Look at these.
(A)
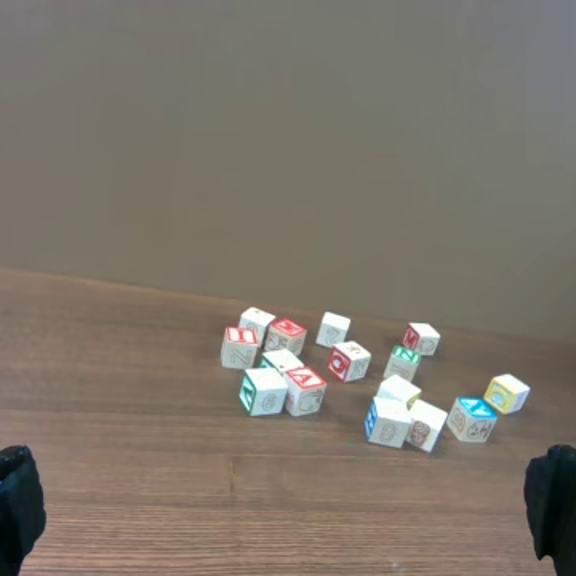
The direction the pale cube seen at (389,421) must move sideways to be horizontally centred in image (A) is left.
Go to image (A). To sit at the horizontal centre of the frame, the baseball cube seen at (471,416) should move left.
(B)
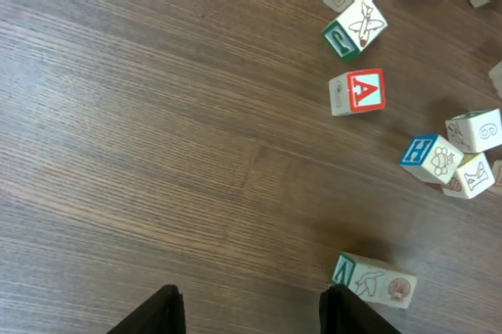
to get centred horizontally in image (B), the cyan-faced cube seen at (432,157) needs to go left.
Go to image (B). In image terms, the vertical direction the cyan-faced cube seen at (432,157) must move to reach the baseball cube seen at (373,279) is down.
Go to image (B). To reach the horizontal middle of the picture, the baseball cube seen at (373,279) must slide left.
